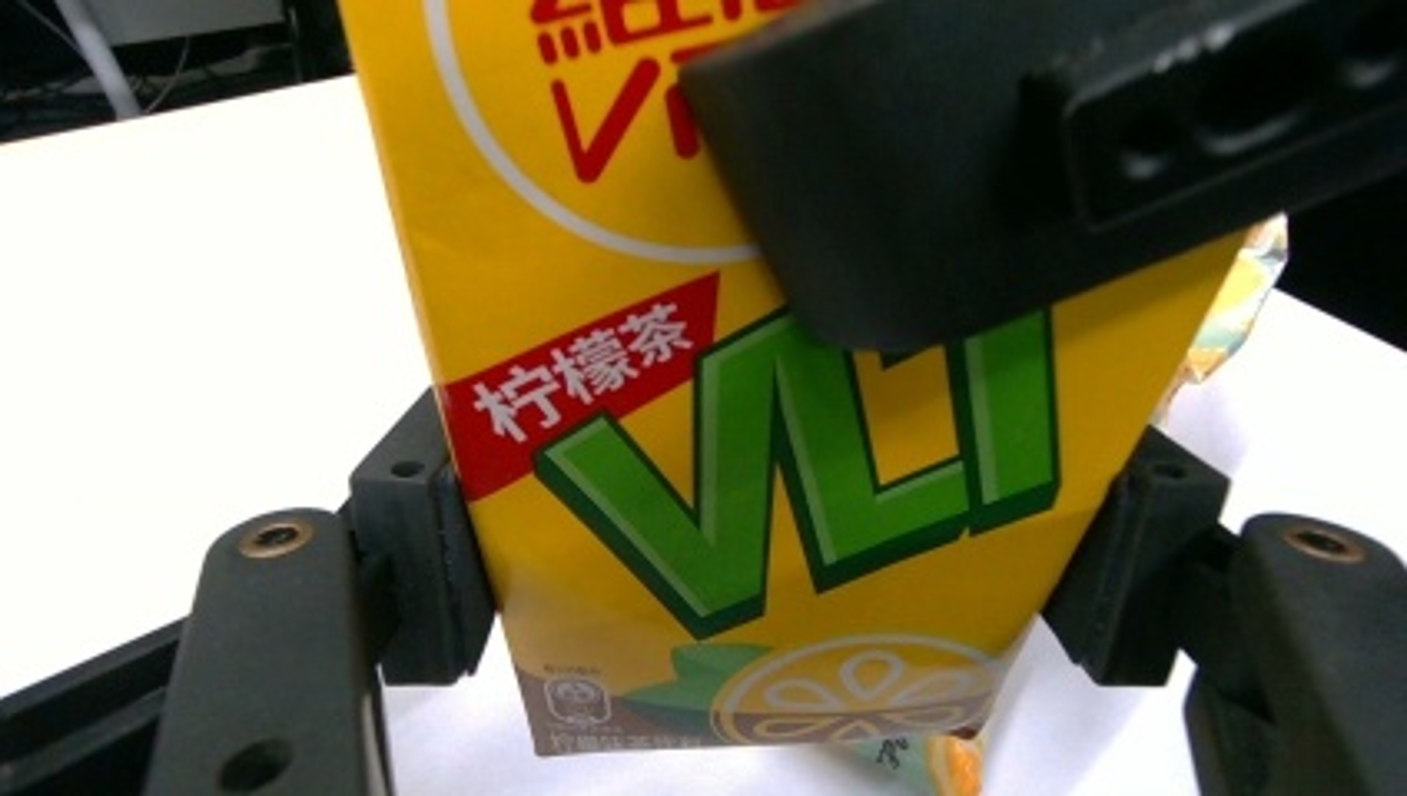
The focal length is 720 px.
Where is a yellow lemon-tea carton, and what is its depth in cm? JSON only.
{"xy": [778, 512], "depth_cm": 6.9}
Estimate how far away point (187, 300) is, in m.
0.283
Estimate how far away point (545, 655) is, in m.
0.082
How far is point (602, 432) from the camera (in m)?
0.062
